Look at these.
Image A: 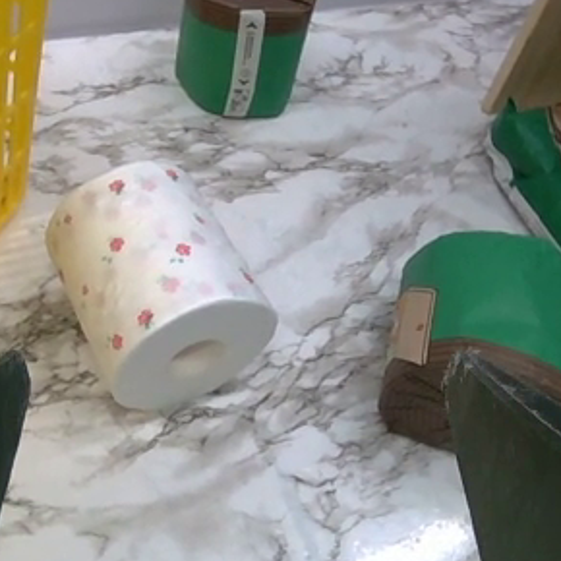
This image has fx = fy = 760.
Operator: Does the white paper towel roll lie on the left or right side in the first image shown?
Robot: left
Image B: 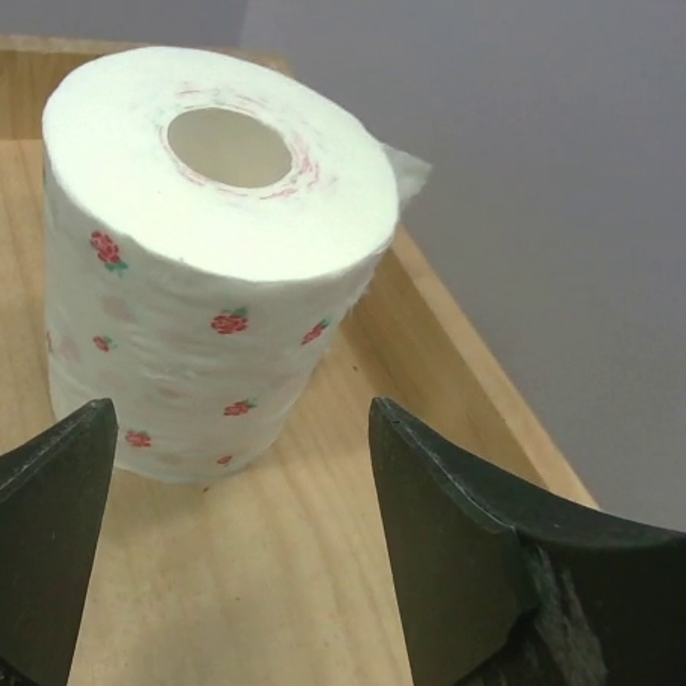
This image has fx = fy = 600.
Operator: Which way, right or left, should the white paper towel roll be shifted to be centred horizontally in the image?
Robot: right
